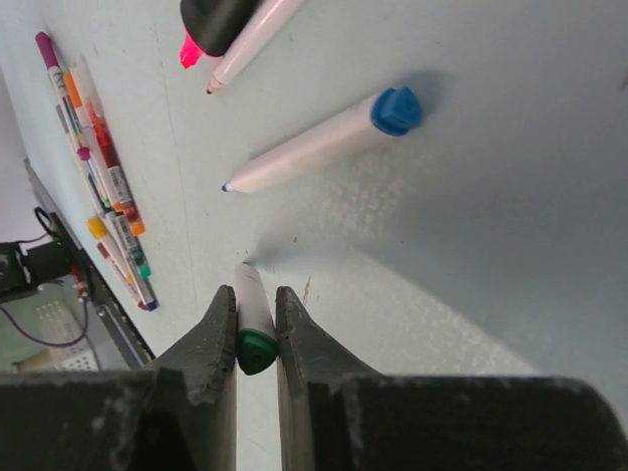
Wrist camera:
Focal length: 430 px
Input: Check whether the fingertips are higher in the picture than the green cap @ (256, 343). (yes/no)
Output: yes
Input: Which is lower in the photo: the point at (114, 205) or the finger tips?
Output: the finger tips
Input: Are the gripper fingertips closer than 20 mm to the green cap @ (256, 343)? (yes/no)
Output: no
